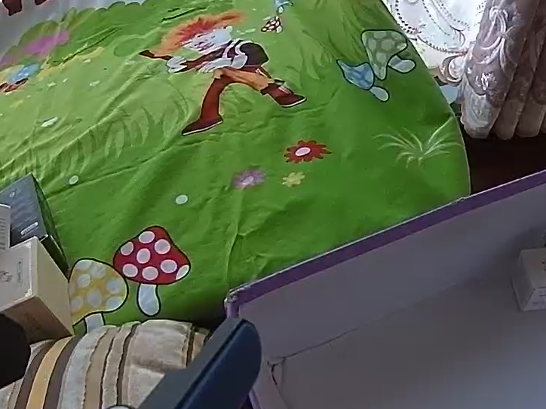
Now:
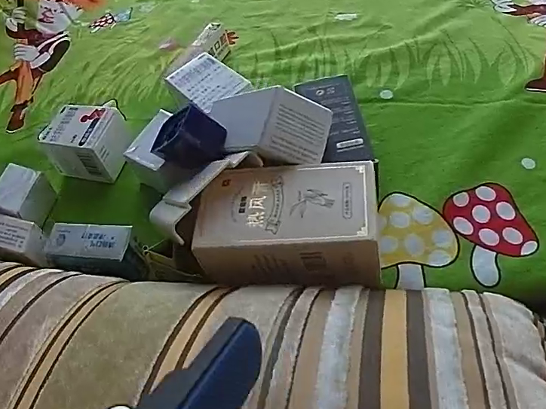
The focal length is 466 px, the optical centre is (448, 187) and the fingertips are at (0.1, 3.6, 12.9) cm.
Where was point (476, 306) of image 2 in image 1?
[125, 331]
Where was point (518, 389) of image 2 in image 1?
[133, 385]
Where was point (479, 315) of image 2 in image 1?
[120, 337]
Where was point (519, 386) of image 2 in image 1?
[134, 384]
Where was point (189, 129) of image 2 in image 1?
out of view
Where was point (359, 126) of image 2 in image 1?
[37, 213]
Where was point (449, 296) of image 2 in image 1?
[107, 329]
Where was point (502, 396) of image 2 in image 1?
[115, 392]
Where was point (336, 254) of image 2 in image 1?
[20, 316]
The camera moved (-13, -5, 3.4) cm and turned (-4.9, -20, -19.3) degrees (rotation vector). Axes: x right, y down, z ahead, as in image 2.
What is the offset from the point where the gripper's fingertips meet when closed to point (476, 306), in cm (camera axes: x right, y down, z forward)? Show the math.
Match in image 1: (125, 331)
Lens distortion: too large to triangulate
Depth: about 23.0 cm
Right of the camera = (x - centre x) * depth / focal length = (476 - 448) * 23.0 / 466 = 1.4 cm
Down from the camera = (y - centre y) * depth / focal length = (306 - 187) * 23.0 / 466 = 5.9 cm
From the fingertips = (right, down, depth) - fingertips = (1.4, 5.9, 23.0) - (0.1, 3.6, 12.9) = (1.3, 2.3, 10.1) cm
Would closing now pinch that exact spot? no
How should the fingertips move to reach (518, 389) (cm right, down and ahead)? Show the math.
Match in image 1: (133, 385)
Lens distortion: too large to triangulate
Depth: about 17.8 cm
Right of the camera: about 2.9 cm
Down from the camera: about 8.4 cm
From the fingertips = (right, down, depth) - fingertips = (2.9, 8.4, 17.8) - (0.1, 3.6, 12.9) = (2.8, 4.8, 4.9) cm
Would closing now pinch that exact spot? no
